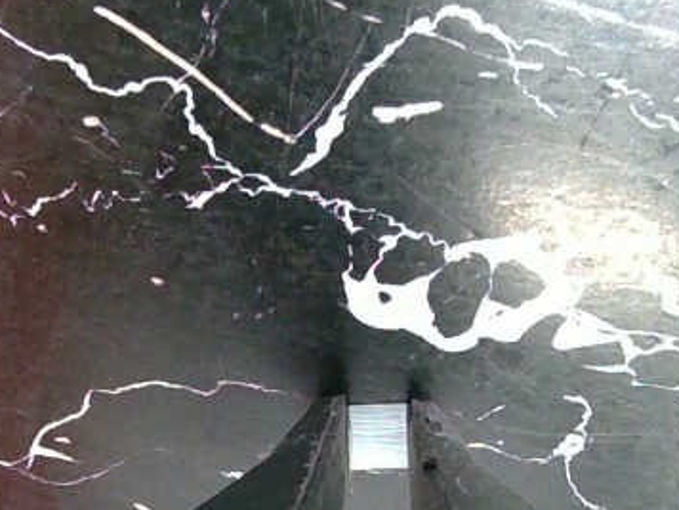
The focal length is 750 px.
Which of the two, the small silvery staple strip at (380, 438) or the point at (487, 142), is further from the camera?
small silvery staple strip at (380, 438)
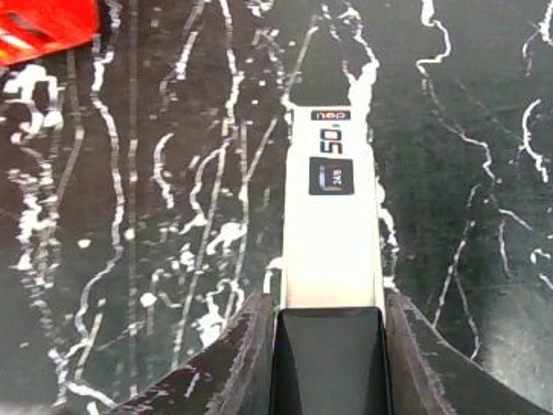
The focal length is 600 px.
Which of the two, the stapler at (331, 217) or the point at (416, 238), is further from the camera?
point at (416, 238)
